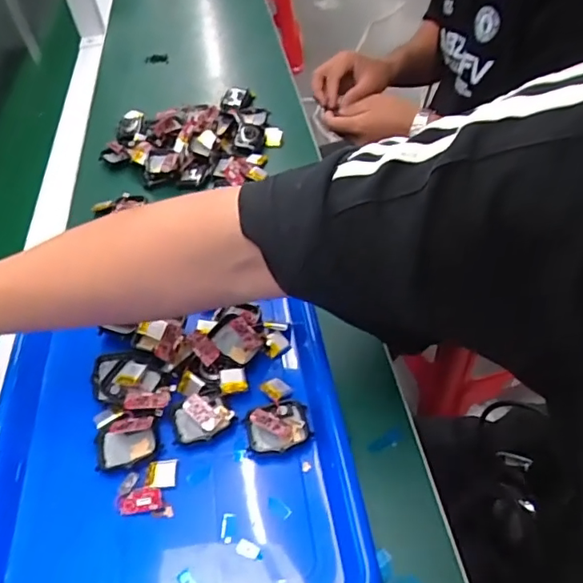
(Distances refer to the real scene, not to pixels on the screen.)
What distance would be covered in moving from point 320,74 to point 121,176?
0.316 metres

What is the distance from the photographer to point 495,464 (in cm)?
53.3

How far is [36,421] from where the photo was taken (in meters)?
0.409

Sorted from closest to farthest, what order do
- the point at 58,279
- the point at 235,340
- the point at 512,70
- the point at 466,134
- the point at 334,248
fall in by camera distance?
1. the point at 466,134
2. the point at 334,248
3. the point at 58,279
4. the point at 235,340
5. the point at 512,70

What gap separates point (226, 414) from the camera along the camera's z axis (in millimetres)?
384

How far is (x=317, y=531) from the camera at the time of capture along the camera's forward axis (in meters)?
0.340

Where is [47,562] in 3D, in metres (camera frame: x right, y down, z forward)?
(-0.158, 0.176, 0.341)

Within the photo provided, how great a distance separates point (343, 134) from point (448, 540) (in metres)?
0.512

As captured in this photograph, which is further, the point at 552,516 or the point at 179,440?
the point at 552,516

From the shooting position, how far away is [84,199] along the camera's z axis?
24.79 inches

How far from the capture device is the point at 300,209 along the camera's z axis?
0.305m

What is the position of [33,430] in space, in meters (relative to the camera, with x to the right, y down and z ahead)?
(-0.199, 0.107, 0.405)

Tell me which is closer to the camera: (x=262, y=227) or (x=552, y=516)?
(x=262, y=227)

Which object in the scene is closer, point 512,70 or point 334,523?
point 334,523

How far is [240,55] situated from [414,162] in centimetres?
73.3

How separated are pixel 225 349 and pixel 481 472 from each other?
29.5 centimetres

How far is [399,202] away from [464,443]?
36.8 centimetres

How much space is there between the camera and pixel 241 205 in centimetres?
32.3

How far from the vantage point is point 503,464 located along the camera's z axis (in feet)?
1.744

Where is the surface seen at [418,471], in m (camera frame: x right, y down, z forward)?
(0.088, 0.124, 0.364)

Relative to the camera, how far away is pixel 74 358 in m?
0.432

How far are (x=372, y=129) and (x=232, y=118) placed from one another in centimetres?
18.3

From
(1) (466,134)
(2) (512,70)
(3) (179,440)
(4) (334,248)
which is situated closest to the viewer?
(1) (466,134)
